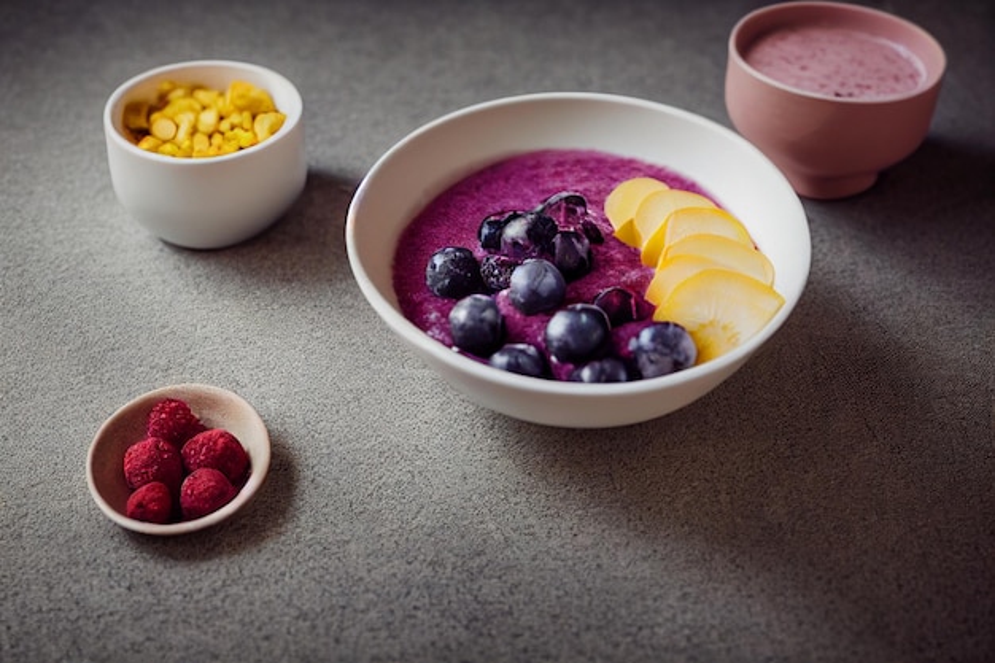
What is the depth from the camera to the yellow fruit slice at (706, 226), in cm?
45.8
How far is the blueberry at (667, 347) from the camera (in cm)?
41.2
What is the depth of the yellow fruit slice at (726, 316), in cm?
42.5
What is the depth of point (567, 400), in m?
0.479
